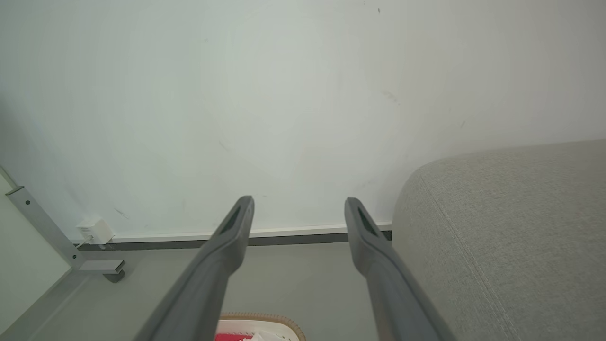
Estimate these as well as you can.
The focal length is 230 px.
Distance of the seat at (512, 237) from the lens?
=> 24.0 cm
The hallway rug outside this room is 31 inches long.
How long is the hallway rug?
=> The hallway rug is 31 inches long.
I wonder if pixel (480, 262) is further away from the camera than pixel (187, 283).
=> Yes
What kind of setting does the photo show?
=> Indoors, on a grey floor beside a wall
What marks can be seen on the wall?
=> Faint scuffs and small specks
The seat at (512, 237) from pixel (480, 262), distance?
=> 4.5 cm
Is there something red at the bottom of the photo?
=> Yes, something red is partly visible at the bottom of the photo.
